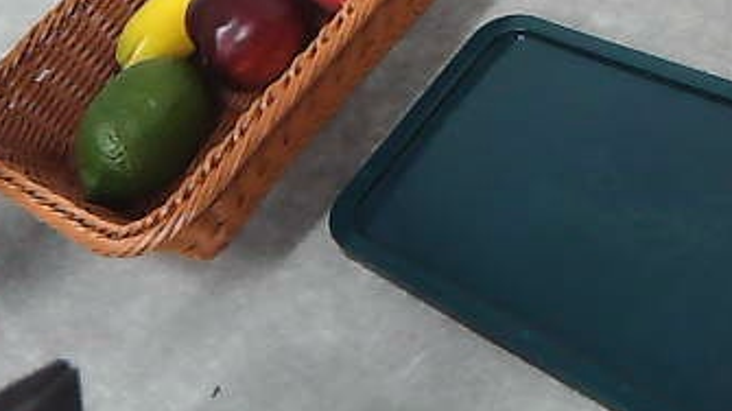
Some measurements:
How much farther forward along the gripper's pointing direction is the avocado than the fingertips in centimetres? Just the number.
35.9
Is the dark purple fruit still farther away than 20 cm along the line the tool tip is pointing? Yes or no?
yes
How far across, left or right, is the dark purple fruit from the jaws in centimetres? Just the number. Count left as positive.
10.3
